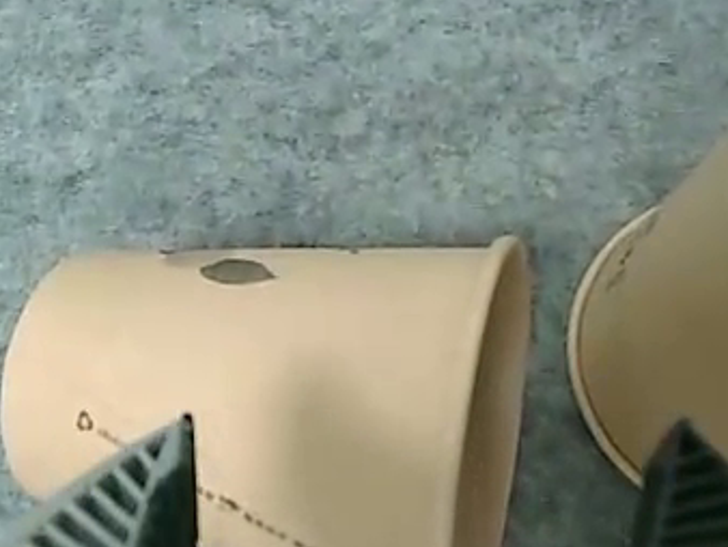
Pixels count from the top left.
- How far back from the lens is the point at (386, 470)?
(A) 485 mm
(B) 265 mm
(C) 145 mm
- (C)
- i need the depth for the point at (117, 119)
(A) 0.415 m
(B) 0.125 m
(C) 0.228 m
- (C)
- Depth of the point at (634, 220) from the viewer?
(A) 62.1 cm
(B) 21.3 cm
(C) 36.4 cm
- (B)
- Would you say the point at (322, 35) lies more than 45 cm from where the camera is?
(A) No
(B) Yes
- (A)
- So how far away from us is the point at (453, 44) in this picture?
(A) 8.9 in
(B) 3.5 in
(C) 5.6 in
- (A)
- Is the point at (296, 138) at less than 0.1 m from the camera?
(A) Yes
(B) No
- (B)
